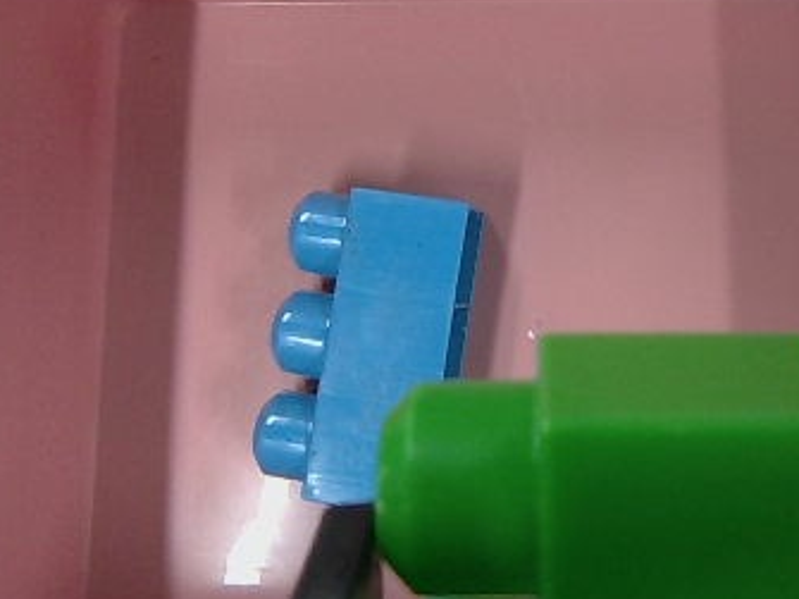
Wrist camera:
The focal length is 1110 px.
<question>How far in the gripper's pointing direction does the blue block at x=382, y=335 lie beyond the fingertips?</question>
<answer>approx. 6.8 in</answer>
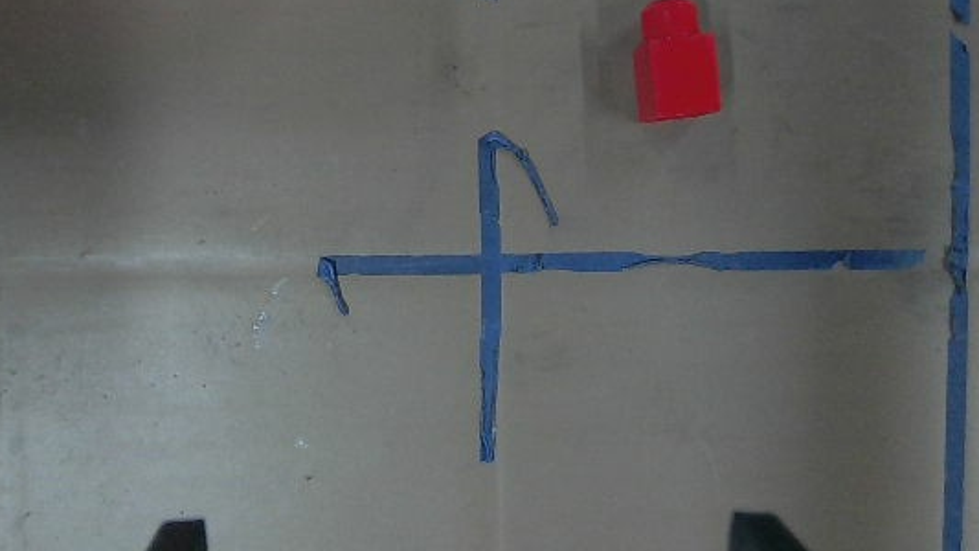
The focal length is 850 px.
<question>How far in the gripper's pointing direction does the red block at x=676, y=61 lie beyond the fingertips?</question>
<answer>approx. 10.0 in</answer>
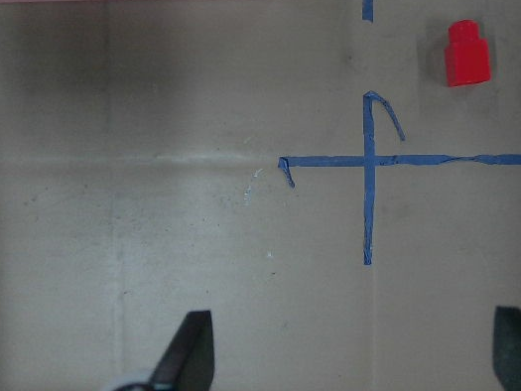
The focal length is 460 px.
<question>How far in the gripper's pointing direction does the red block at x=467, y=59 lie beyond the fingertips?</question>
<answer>approx. 10.5 in</answer>
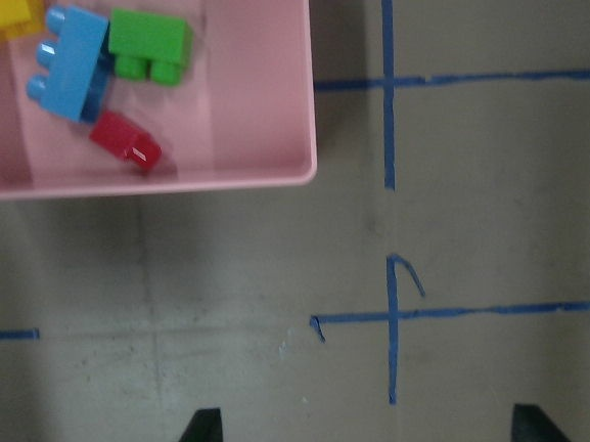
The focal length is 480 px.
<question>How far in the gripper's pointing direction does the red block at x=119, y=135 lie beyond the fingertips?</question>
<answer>approx. 11.2 in</answer>
